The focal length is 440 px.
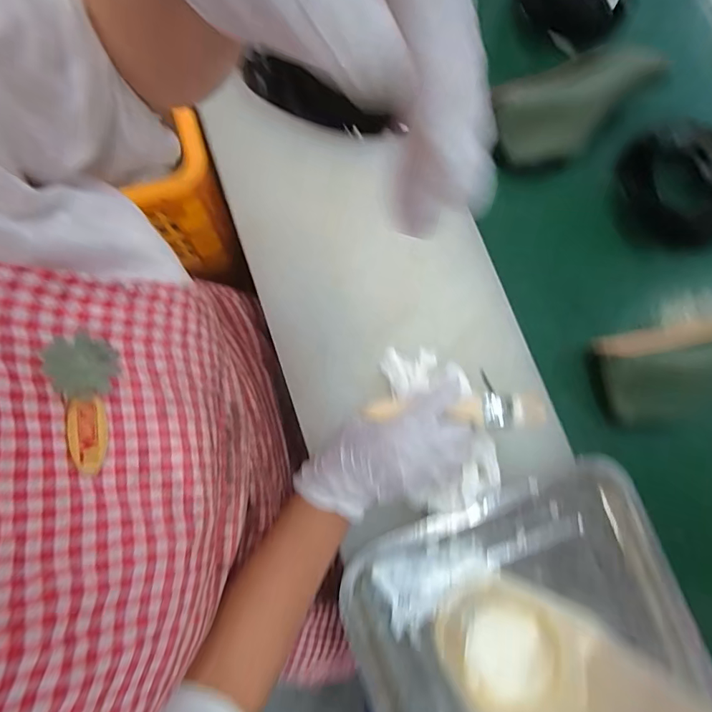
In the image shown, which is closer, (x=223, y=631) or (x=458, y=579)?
(x=223, y=631)

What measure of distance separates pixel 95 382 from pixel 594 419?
50.0 cm

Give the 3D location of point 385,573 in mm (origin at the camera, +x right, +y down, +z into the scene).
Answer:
(27, 198, 399)

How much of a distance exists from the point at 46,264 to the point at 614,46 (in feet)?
2.130

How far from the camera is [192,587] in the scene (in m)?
0.248

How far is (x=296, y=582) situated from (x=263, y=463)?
0.409 feet

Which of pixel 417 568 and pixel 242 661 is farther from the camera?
pixel 417 568

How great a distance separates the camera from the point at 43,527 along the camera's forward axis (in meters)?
0.206

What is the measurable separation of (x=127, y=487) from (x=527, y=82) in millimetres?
596

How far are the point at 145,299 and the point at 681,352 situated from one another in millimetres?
511

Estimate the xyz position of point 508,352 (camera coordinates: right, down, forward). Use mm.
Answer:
(161, -3, 459)

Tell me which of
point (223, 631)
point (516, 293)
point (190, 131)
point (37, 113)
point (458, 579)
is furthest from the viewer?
point (516, 293)

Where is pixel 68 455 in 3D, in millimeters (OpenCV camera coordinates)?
(-148, 51, 225)

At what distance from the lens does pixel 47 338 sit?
22.7cm

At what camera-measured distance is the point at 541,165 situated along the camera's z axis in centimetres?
55.0

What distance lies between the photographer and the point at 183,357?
0.923 ft

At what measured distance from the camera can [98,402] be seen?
240mm

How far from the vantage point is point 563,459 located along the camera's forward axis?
1.395 ft

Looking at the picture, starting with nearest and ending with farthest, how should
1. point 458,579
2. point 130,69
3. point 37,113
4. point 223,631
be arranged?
1. point 37,113
2. point 130,69
3. point 223,631
4. point 458,579

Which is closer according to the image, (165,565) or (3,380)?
(3,380)

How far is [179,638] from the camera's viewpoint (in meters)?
0.239

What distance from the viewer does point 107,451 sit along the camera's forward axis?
0.239 m

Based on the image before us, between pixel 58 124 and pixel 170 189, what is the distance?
263mm
